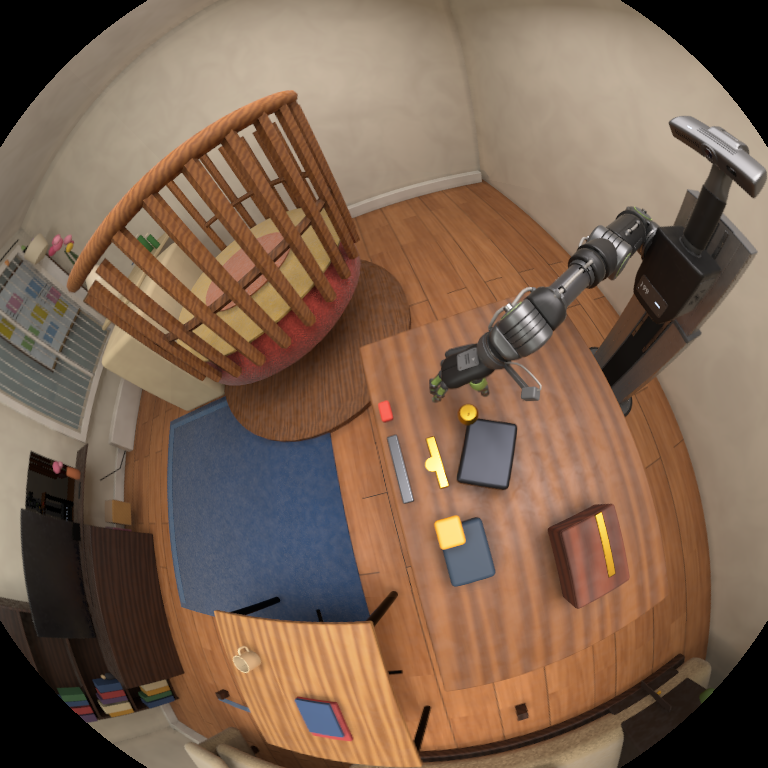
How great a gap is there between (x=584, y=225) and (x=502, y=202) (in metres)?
1.04

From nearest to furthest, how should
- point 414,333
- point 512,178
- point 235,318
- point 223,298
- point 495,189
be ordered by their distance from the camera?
1. point 414,333
2. point 223,298
3. point 235,318
4. point 512,178
5. point 495,189

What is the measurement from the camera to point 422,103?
1.52m

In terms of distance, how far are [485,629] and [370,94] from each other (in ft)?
10.57

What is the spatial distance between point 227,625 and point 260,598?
51.2 centimetres

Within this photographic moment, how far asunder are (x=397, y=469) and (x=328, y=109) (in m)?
2.77

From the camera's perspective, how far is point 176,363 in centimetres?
98.7

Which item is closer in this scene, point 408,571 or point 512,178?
point 408,571

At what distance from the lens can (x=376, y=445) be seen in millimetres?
1436

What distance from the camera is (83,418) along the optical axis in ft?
5.25

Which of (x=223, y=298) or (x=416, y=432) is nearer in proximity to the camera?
(x=416, y=432)

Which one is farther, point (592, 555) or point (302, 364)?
point (302, 364)

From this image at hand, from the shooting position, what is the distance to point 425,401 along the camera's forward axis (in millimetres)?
637

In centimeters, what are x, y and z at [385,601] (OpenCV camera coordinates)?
(0.7, 95.2, 92.4)

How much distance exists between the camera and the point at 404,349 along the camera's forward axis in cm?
71.2

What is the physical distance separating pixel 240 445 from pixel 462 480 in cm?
165.0

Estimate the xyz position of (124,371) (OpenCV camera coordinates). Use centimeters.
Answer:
(-182.1, -8.8, 128.8)

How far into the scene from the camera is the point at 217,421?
1.81 m

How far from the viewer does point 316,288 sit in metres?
1.08

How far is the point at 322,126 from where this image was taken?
1.60 m

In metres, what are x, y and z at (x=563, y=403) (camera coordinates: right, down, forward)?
(0.419, 0.046, 0.538)

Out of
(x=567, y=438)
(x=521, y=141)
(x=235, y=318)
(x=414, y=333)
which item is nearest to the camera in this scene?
(x=567, y=438)

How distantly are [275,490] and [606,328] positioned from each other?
2.31 m
